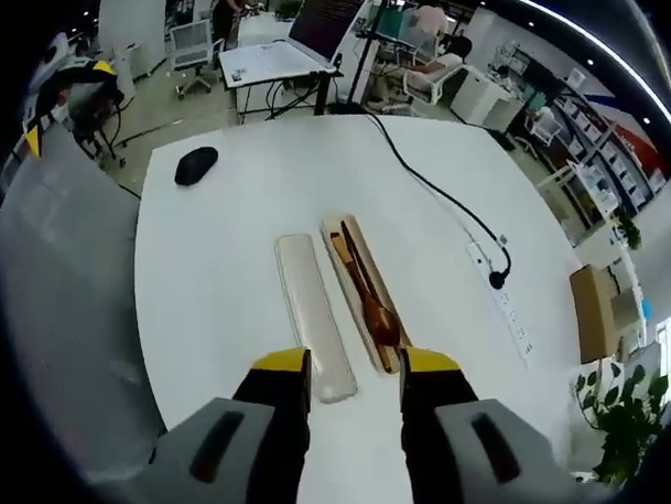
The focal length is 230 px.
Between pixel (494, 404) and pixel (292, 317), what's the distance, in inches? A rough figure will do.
about 11 inches
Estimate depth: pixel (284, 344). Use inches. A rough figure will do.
about 11 inches
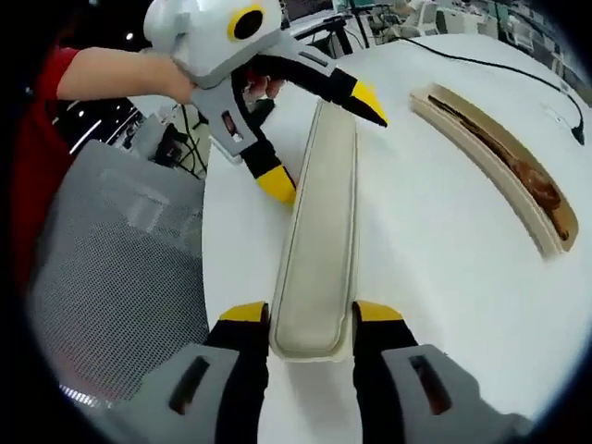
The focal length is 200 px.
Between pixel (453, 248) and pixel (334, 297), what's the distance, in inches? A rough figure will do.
about 4 inches
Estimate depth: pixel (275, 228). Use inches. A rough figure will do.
about 8 inches
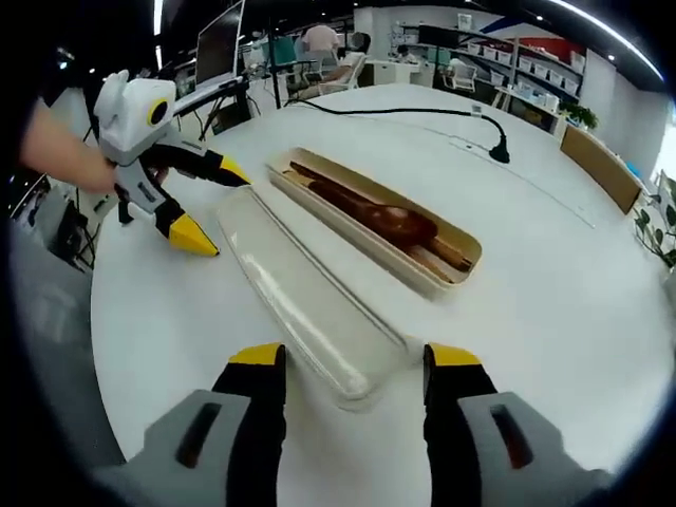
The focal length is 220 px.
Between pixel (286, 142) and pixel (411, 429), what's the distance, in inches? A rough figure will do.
about 16 inches
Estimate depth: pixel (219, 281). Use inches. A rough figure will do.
about 7 inches
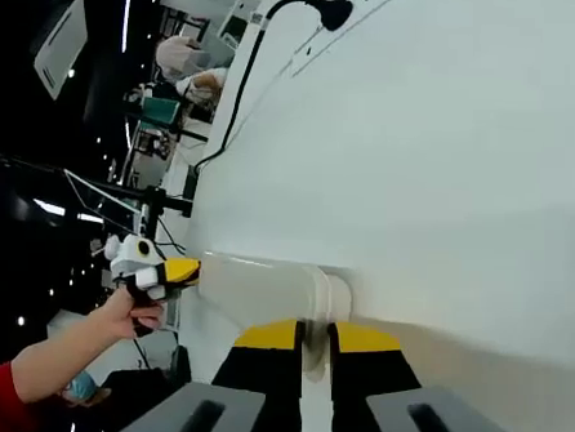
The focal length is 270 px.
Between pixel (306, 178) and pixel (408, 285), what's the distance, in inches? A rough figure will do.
about 5 inches
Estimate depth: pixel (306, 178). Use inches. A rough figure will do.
about 8 inches
